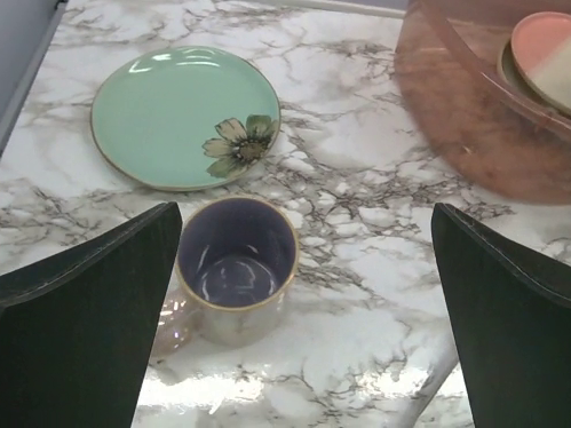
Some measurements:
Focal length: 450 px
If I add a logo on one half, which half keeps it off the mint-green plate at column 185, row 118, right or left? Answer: right
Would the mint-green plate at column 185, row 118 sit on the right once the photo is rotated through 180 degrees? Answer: yes
